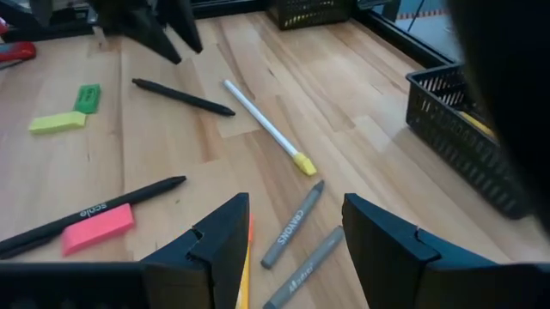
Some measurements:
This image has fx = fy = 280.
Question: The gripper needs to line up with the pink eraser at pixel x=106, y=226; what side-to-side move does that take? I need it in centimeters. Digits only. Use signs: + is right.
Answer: -13

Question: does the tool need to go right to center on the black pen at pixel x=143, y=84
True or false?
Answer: False

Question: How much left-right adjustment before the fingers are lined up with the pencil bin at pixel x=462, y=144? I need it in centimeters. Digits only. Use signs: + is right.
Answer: 15

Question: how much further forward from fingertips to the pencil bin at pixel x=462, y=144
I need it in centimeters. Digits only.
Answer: 12

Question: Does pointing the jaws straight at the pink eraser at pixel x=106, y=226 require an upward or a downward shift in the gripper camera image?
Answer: down

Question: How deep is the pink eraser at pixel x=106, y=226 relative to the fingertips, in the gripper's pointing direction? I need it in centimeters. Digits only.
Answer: 8

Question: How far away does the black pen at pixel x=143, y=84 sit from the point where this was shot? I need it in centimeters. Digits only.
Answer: 34

